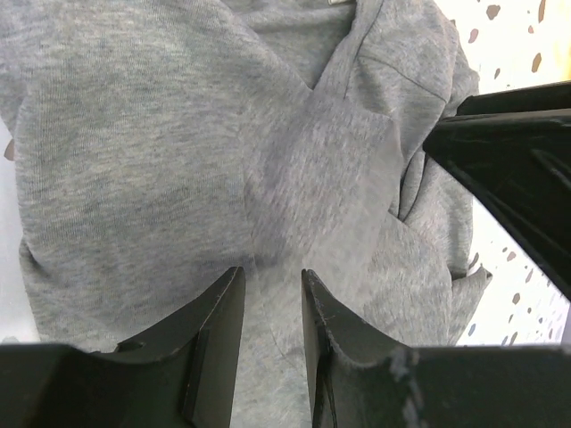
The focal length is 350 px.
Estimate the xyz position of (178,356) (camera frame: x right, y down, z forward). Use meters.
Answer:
(-0.020, 0.025, 0.061)

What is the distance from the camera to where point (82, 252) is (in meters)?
0.135

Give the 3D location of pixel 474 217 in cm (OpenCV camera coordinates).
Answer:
(17.1, 0.0, 32.3)

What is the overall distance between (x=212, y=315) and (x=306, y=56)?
0.146m

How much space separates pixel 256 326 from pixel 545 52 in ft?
1.188

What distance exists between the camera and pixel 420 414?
0.030m

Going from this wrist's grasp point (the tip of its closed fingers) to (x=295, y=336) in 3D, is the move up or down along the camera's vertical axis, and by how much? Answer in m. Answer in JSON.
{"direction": "down", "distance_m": 0.043}

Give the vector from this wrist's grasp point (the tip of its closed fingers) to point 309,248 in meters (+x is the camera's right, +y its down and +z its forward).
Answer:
(0.017, -0.009, 0.025)

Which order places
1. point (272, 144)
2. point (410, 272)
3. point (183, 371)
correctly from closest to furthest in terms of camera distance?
point (183, 371) → point (272, 144) → point (410, 272)

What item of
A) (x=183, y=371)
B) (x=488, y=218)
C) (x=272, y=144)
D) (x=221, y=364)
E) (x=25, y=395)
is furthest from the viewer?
(x=488, y=218)

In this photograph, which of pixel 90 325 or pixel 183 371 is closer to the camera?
pixel 183 371

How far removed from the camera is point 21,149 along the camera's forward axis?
111mm

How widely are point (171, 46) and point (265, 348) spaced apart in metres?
0.151

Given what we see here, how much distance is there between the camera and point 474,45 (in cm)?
26.2

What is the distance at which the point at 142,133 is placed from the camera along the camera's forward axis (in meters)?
0.134

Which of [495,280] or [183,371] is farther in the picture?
[495,280]

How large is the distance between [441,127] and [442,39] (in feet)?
0.385

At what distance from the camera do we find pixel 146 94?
0.433ft

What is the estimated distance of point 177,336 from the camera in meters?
0.077

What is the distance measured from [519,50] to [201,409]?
363 mm

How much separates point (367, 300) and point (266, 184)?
0.116m

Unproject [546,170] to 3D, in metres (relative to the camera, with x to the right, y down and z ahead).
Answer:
(0.080, -0.014, 0.108)

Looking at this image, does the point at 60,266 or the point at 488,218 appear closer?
the point at 60,266

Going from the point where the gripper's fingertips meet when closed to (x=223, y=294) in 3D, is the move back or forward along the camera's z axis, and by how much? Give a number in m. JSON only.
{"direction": "back", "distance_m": 0.041}

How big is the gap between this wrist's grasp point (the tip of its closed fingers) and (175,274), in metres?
0.042

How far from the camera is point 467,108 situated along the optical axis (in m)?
0.156

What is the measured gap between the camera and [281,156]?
0.163 meters
